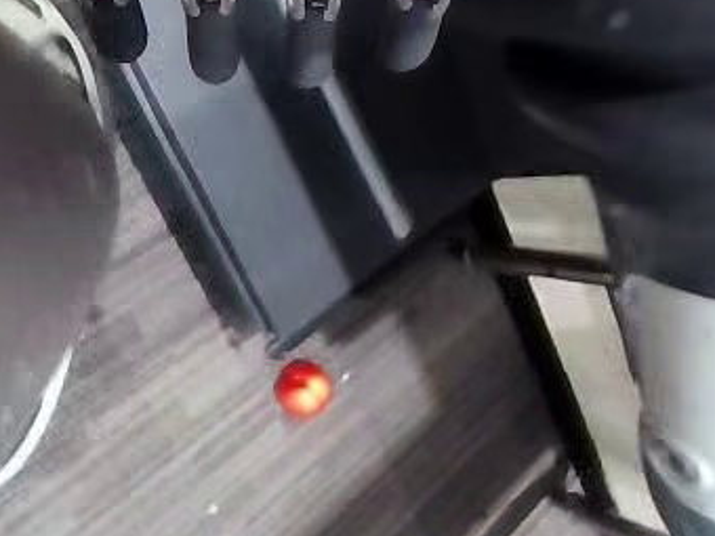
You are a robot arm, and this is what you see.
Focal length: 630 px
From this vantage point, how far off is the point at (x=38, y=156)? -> About 116 mm.
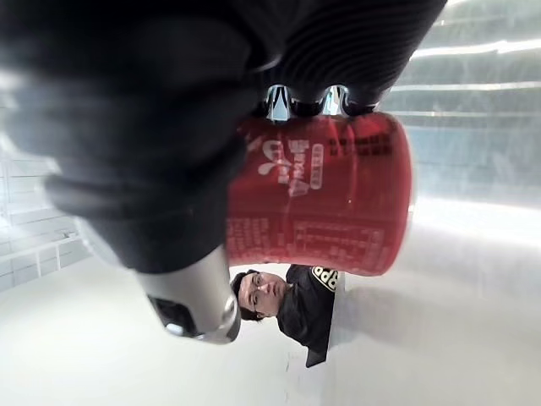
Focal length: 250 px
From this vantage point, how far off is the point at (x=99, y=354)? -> About 1384 mm.
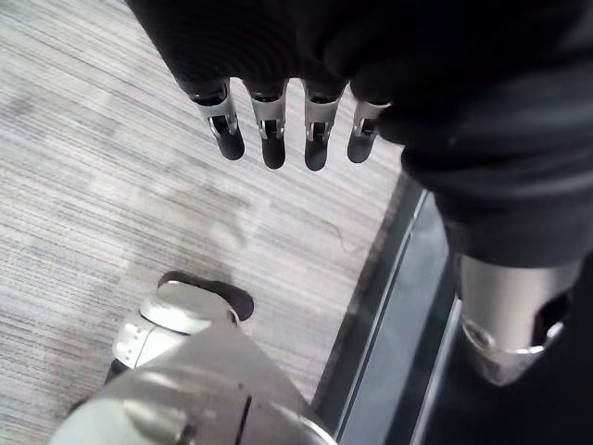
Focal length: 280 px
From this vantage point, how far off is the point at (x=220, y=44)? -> About 75 mm.
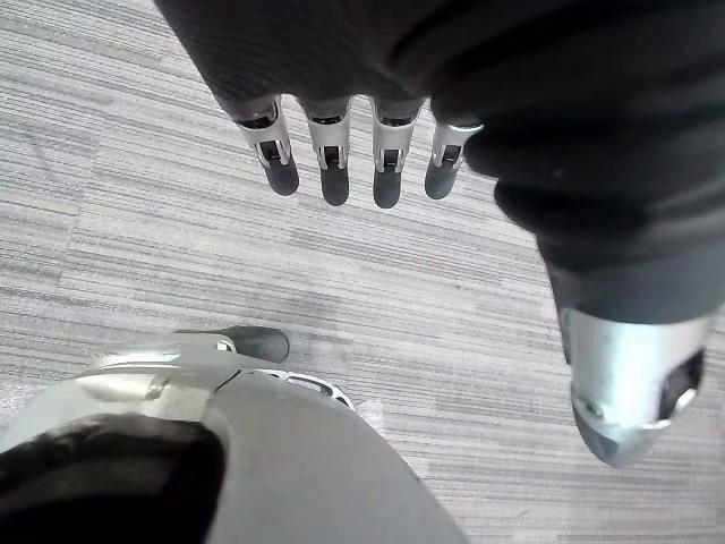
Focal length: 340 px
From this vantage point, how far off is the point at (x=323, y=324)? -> About 585 mm.
